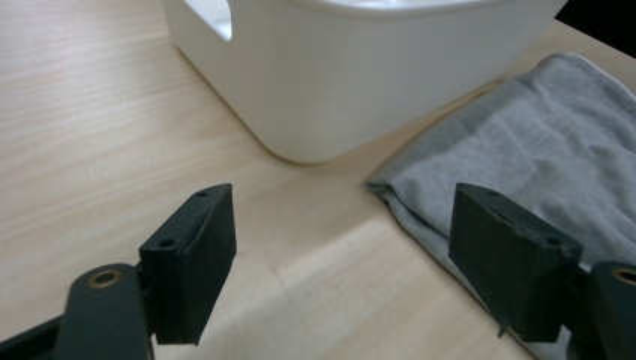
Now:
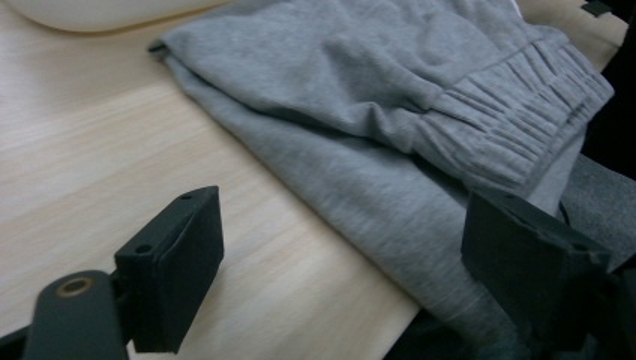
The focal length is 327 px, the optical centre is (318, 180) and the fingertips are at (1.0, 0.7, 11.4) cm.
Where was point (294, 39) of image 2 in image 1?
[486, 178]
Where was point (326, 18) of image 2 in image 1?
[509, 155]
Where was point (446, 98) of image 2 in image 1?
out of view
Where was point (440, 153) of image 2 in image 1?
out of view
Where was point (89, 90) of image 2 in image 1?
[327, 223]
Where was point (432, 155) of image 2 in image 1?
out of view
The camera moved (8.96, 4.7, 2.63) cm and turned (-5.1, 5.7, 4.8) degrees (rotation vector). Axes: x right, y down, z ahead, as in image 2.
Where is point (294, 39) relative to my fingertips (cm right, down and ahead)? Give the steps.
Match in image 1: (486, 178)
Lens distortion: small
With the camera's turn undone = (486, 178) rotated by (5.1, -5.7, -4.8) degrees = (446, 137)
Shift in x = 446 − 294 = 152 px
Pixels from centre = 446 − 318 = 128 px
Depth = (focal length × move right − pixels from centre × move ahead) ÷ shift = (327 × 8.96 − 128 × 2.63) ÷ 152 = (2929.92 − 336.64) ÷ 152 = 2593.28 ÷ 152 = 17.1 cm
Right of the camera = (x − centre x) × depth ÷ focal length = (294 − 318) × 17.1 ÷ 327 = -1.3 cm
Down from the camera = (y − centre y) × depth ÷ focal length = (39 − 180) × 17.1 ÷ 327 = -7.4 cm
Offset = (right, down, depth) − fingertips = (-1.3, -7.4, 17.1) − (1.0, 0.7, 11.4) = (-2.3, -8.1, 5.7) cm
Between the fingers? no
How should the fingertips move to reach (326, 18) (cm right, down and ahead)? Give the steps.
Match in image 1: (509, 155)
Lens distortion: small
With the camera's turn undone = (509, 155) rotated by (5.1, -5.7, -4.8) degrees = (466, 113)
Shift in x = 466 − 326 = 140 px
Pixels from centre = 466 − 318 = 148 px
Depth = (focal length × move right − pixels from centre × move ahead) ÷ shift = (327 × 8.96 − 148 × 2.63) ÷ 140 = (2929.92 − 389.24) ÷ 140 = 2540.68 ÷ 140 = 18.1 cm
Right of the camera = (x − centre x) × depth ÷ focal length = (326 − 318) × 18.1 ÷ 327 = 0.4 cm
Down from the camera = (y − centre y) × depth ÷ focal length = (18 − 180) × 18.1 ÷ 327 = -9.0 cm
Offset = (right, down, depth) − fingertips = (0.4, -9.0, 18.1) − (1.0, 0.7, 11.4) = (-0.6, -9.7, 6.7) cm
Between the fingers? no
